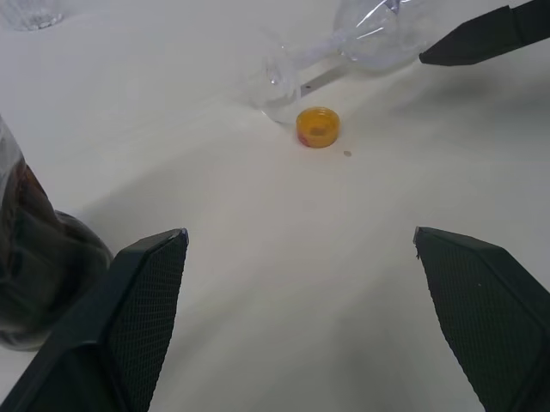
Operator: For my lab report, what is the width of the small yellow cap located at (318, 124) (centimetres)? Answer in JSON.
Robot: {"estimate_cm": 3}
Operator: What's the camera's distance to the small yellow cap located at (318, 124) (centimetres)? Answer in JSON.
Robot: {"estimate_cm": 23}
